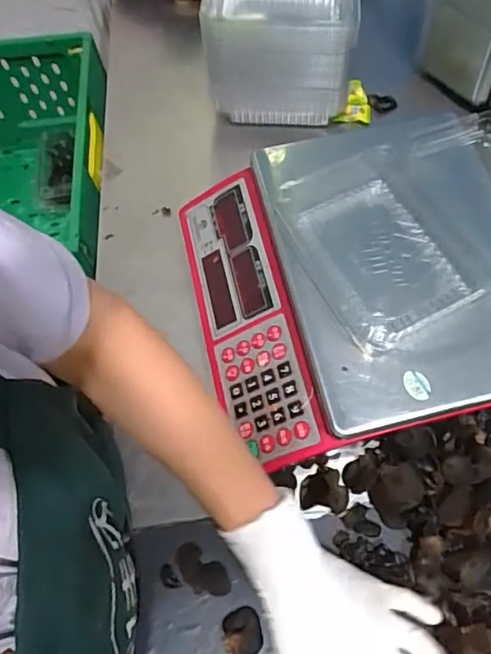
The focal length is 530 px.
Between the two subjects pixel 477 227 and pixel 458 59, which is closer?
pixel 477 227

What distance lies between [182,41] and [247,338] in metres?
0.505

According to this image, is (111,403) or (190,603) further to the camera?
(190,603)

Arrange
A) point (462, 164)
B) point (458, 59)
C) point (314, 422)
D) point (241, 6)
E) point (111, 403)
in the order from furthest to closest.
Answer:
point (458, 59), point (241, 6), point (462, 164), point (314, 422), point (111, 403)

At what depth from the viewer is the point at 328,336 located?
429 millimetres

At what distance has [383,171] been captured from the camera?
49.0cm

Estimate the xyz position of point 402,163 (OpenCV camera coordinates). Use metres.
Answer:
(0.151, -0.157, 0.486)

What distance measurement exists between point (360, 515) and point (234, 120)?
1.639ft

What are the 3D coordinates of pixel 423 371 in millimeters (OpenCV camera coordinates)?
(144, 35, 415)

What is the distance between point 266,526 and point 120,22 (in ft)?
2.491

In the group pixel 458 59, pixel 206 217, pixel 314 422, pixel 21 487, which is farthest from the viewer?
pixel 458 59

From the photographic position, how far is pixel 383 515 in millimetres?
457

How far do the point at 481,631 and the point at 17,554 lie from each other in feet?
1.182

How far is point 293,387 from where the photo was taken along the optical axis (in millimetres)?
453

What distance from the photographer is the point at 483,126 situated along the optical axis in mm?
502

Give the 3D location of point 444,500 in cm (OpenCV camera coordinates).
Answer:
(17.4, 14.9, 45.3)

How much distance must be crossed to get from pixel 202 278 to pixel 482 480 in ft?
1.052

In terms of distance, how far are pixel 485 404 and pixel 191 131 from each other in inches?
20.26

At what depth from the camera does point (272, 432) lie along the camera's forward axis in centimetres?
45.2

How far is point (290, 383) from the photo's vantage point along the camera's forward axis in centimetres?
45.5

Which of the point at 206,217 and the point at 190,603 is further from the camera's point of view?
the point at 206,217

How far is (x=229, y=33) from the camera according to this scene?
1.812 feet

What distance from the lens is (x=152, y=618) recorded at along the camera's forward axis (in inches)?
17.78
